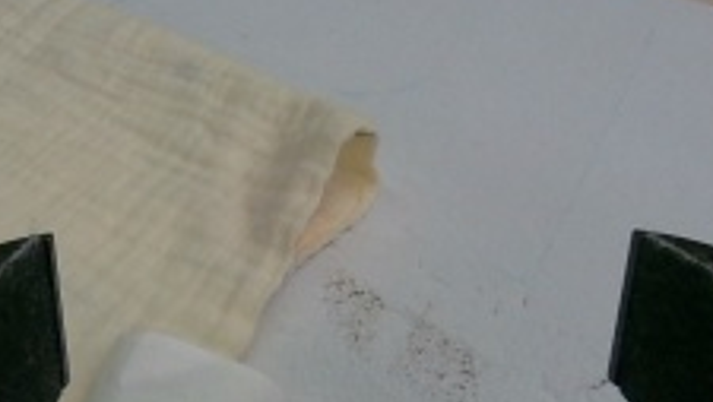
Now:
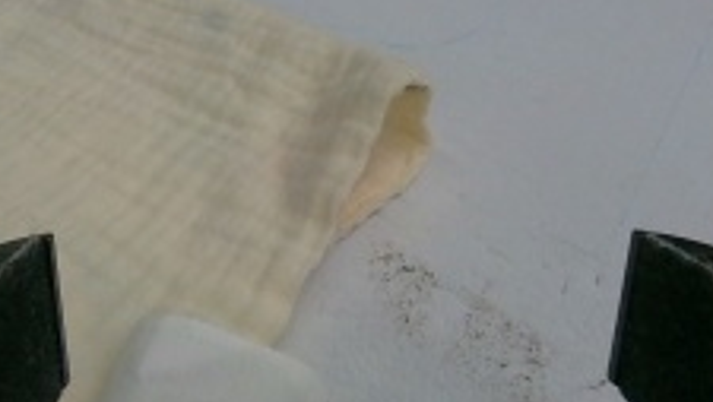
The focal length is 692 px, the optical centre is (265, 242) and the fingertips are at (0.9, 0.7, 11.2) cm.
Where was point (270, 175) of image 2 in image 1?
[236, 210]
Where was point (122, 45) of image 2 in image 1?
[101, 93]
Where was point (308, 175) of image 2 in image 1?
[270, 210]
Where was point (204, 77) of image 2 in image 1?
[176, 122]
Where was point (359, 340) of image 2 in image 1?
[314, 355]
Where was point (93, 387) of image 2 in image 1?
[78, 396]
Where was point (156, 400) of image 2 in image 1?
out of view
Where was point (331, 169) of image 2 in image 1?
[289, 204]
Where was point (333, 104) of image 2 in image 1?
[292, 147]
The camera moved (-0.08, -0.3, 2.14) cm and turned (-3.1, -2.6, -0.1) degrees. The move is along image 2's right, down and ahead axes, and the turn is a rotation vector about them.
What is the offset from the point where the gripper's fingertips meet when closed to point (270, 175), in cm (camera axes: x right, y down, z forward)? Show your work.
Match in image 1: (236, 210)
Lens distortion: small
Without the rotation = (236, 210) rotated by (3.1, 2.6, 0.1) degrees = (267, 172)
Disparity in x = 267 - 270 = -3 px, too small to triangulate
Estimated depth ≈ 18.7 cm
Right of the camera = (x - centre x) · depth / focal length = (270 - 265) · 18.7 / 692 = 0.1 cm
Down from the camera = (y - centre y) · depth / focal length = (175 - 242) · 18.7 / 692 = -1.8 cm
Offset = (right, down, depth) - fingertips = (0.1, -1.8, 18.7) - (0.9, 0.7, 11.2) = (-0.8, -2.5, 7.5) cm
Would the fingertips close on that exact spot? no
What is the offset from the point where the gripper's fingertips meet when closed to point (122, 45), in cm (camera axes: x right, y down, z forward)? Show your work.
Match in image 1: (101, 93)
Lens distortion: small
Without the rotation = (101, 93) rotated by (3.1, 2.6, 0.1) degrees = (132, 55)
Disparity in x = 132 - 122 = 10 px
Pixels from centre = 132 - 265 = -133 px
Depth = (focal length · move right - pixels from centre · move ahead) / disparity = (692 · (-0.08) - (-133) · 2.14) / 10 = (-55.36 - (-284.62)) / 10 = 229.26 / 10 = 22.9 cm
Right of the camera = (x - centre x) · depth / focal length = (122 - 265) · 22.9 / 692 = -4.7 cm
Down from the camera = (y - centre y) · depth / focal length = (45 - 242) · 22.9 / 692 = -6.5 cm
Offset = (right, down, depth) - fingertips = (-4.7, -6.5, 22.9) - (0.9, 0.7, 11.2) = (-5.6, -7.2, 11.7) cm
Would the fingertips close on that exact spot? no
